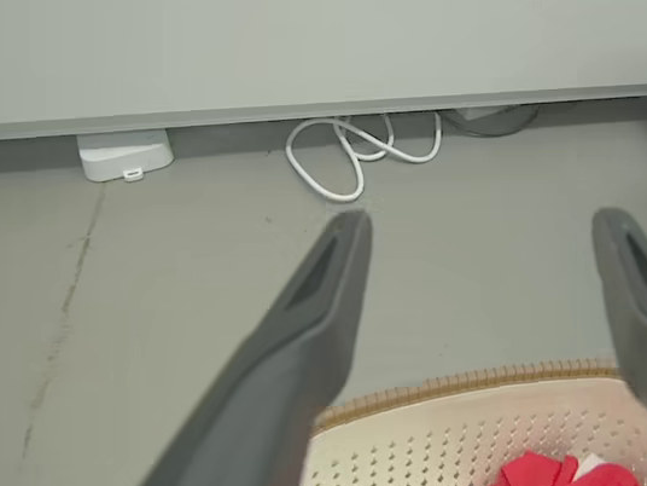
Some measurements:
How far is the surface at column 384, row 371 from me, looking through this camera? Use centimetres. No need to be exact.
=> Around 56 centimetres.
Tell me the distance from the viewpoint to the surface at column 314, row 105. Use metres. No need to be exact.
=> 0.71 metres, roughly.
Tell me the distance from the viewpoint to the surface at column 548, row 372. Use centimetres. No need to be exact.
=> Around 37 centimetres.
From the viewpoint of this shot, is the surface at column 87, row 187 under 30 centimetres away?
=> Nope
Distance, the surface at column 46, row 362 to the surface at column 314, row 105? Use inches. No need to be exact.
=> approx 14 inches
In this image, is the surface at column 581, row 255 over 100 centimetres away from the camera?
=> Nope
